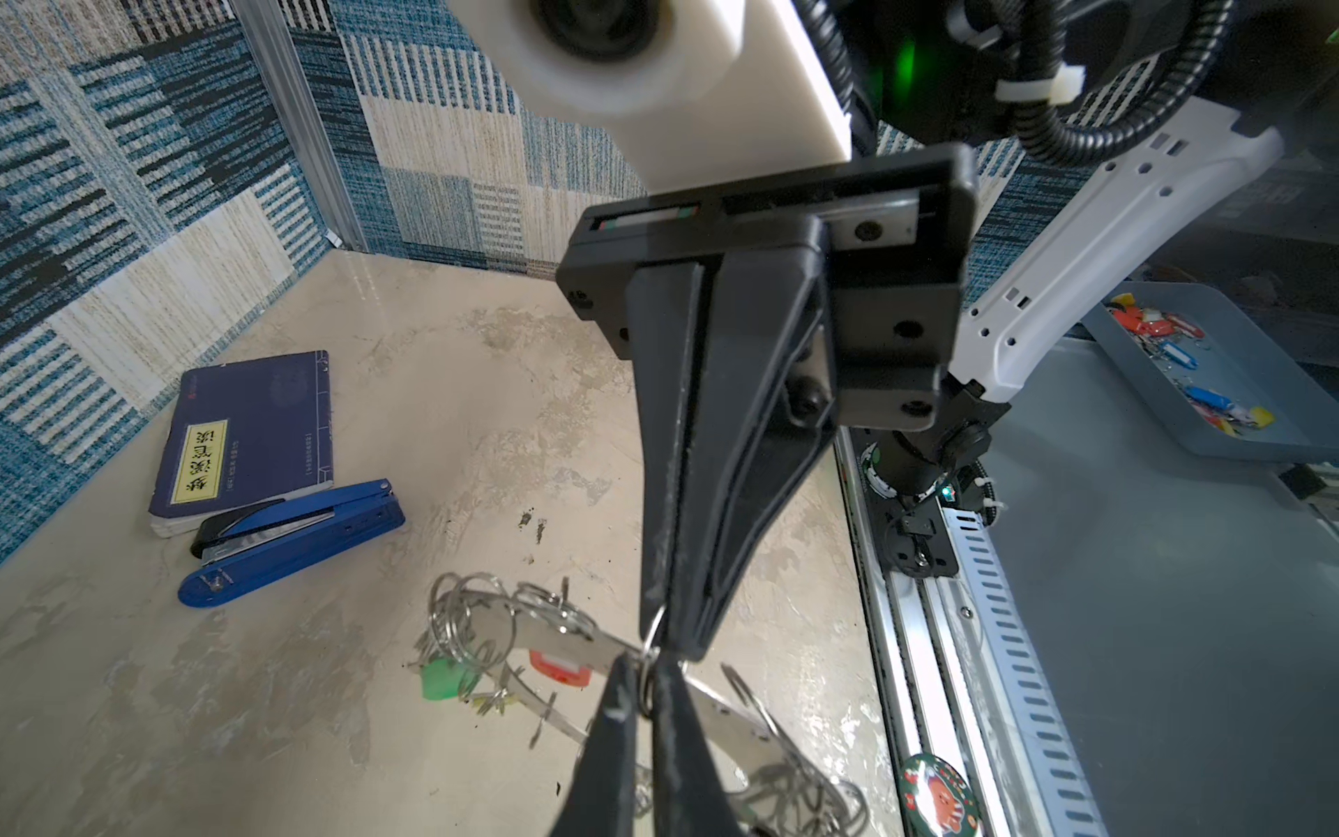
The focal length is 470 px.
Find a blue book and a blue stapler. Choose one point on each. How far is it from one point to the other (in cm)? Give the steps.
Blue book: pixel (248, 448), depth ≈ 45.0 cm
Blue stapler: pixel (253, 545), depth ≈ 37.8 cm
Offset in the image plane ≈ 9.2 cm
Depth offset = 45.0 − 37.8 = 7.2 cm
Distance = √(offset in the image plane² + depth offset²) = √(9.2² + 7.2²) = 11.7 cm
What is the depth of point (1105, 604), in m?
0.43
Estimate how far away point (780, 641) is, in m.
0.39
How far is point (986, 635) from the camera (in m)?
0.40
